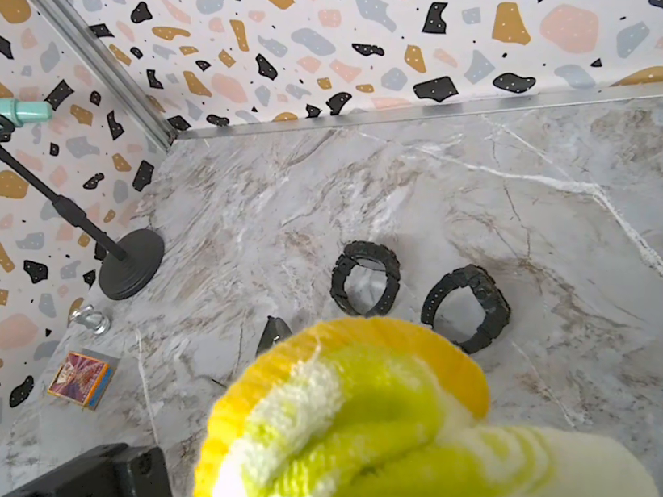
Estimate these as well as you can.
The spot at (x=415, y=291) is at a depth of 57.4 cm.
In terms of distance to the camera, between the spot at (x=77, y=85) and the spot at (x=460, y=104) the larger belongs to the spot at (x=77, y=85).
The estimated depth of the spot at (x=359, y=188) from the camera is 70.1 cm.
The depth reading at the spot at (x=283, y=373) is 10.2 cm.
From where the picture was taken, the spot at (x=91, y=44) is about 88.4 cm away.
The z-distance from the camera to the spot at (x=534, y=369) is 47.6 cm.
